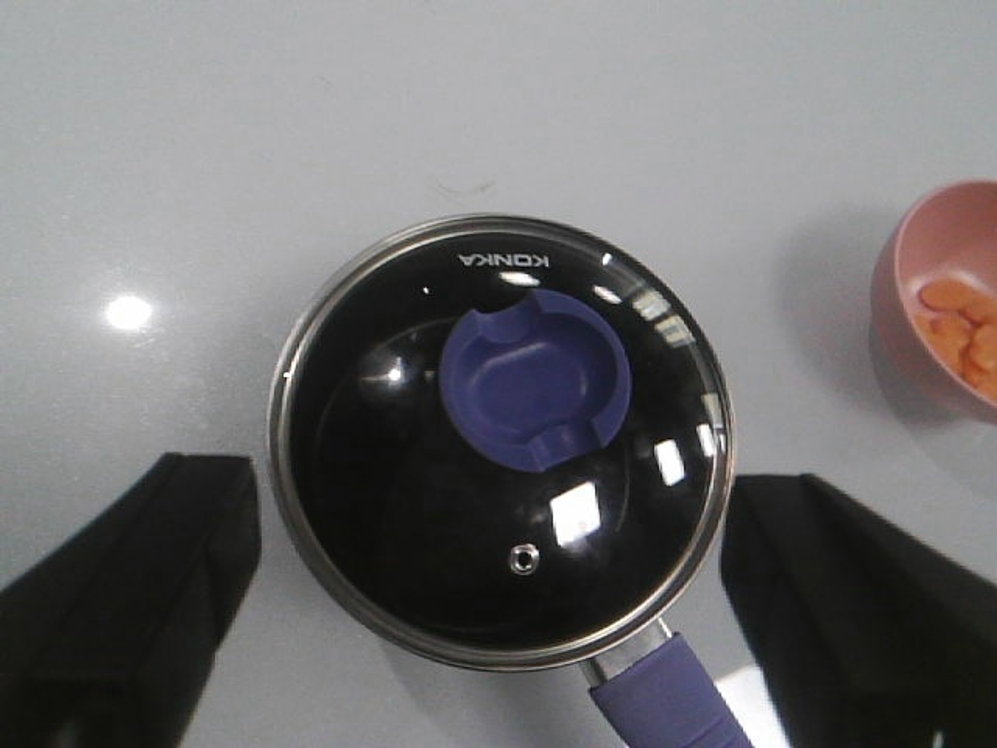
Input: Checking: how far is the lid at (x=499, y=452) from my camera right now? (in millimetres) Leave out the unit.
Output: 230
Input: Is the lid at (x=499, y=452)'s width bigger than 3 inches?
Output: Yes.
